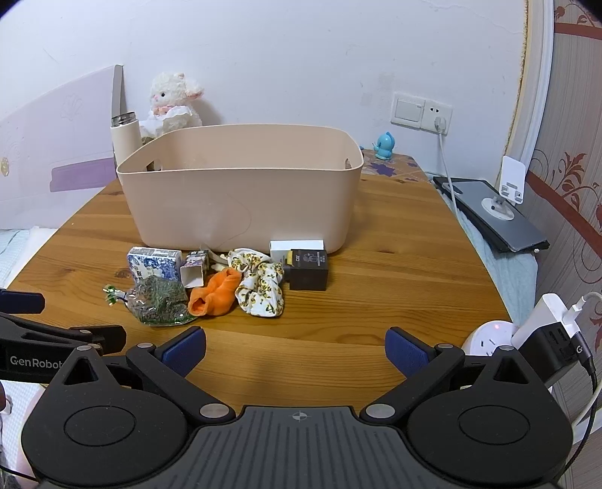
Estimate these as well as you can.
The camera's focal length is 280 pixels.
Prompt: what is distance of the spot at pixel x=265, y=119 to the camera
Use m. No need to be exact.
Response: I'd estimate 0.68 metres.

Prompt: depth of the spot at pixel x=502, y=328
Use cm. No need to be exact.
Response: Its depth is about 22 centimetres.

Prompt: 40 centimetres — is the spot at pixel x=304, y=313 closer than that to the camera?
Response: Yes

